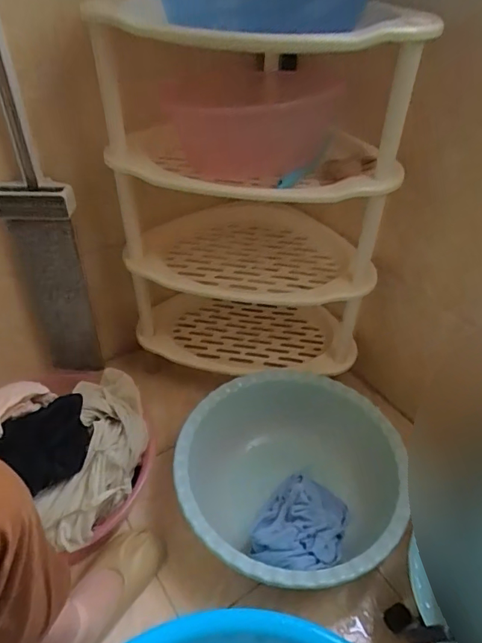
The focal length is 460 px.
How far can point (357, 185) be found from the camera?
673 mm

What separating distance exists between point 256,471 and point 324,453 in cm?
13.2

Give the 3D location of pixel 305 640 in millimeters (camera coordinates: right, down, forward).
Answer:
(74, 366, 529)

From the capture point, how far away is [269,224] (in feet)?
3.25

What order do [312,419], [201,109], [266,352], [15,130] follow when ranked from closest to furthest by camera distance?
[201,109] < [15,130] < [312,419] < [266,352]

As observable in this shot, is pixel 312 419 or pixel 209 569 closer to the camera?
pixel 209 569

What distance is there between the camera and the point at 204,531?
2.188 feet

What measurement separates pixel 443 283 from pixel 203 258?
44.7cm

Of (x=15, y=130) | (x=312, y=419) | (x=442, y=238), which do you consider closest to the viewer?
(x=15, y=130)

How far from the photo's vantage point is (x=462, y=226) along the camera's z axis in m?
0.74

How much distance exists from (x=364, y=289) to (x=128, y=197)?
20.64 inches

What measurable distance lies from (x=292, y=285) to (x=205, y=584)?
52.6 cm

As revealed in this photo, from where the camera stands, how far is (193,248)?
93.3 centimetres

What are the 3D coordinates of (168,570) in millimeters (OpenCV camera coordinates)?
(-115, 392, 730)

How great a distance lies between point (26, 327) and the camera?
88.8cm

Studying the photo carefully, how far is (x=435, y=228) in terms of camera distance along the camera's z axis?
2.560ft

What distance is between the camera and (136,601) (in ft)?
2.23

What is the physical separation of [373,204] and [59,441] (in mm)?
579

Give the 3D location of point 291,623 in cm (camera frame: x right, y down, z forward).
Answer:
(5.9, 35.1, 53.9)

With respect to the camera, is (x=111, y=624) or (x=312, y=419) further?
(x=312, y=419)

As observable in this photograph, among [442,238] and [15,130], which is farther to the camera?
[442,238]

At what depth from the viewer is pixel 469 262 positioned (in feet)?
2.45

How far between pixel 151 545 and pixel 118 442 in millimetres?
194
